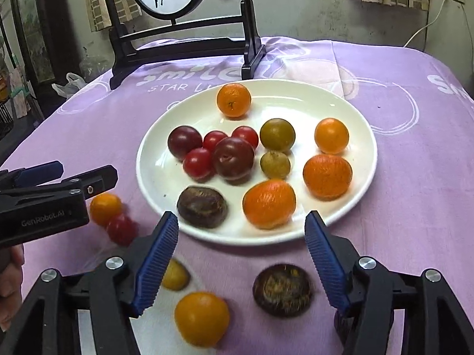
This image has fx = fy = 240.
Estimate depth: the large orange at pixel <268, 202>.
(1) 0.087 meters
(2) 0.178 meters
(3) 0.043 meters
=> 2
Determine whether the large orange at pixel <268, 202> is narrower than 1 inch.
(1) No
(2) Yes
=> 1
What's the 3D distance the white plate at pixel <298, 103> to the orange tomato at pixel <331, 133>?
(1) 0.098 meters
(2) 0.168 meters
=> 1
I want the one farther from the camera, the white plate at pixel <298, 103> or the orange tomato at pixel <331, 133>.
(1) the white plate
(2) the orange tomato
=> 1
